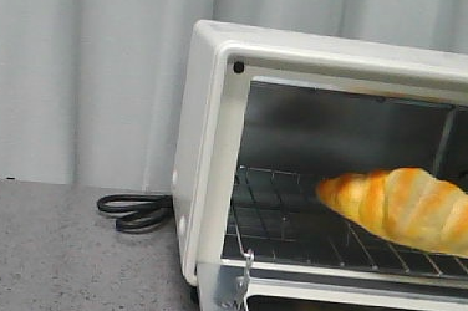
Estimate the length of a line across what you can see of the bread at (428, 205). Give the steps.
Physical span ≈ 5.2 cm
Endpoints: (412, 247), (438, 181)
Span in the image = sqrt((438 - 412)^2 + (247 - 181)^2) = 71 px
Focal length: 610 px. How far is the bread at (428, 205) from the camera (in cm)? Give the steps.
Distance = focal length * physical span / span in the image = 610 * 5.2 / 71 = 44.7 cm
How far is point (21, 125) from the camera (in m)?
0.670
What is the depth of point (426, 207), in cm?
43.5
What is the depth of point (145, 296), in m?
0.482
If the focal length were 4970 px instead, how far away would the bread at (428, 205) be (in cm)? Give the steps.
Distance = focal length * physical span / span in the image = 4970 * 5.2 / 71 = 364.0 cm
